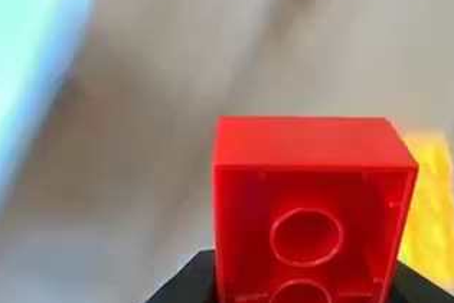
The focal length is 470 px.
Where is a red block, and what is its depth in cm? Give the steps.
Pixel: (307, 266)
Edges: (215, 267), (394, 267)
Size in pixels = 394 - 215 = 179 px
Real size ≈ 3.2 cm
Depth = focal length × real size / size in pixels = 470 × 3.2 / 179 = 8.4 cm
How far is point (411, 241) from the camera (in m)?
0.204
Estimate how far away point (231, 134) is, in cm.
8.4
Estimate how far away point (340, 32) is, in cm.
19.3
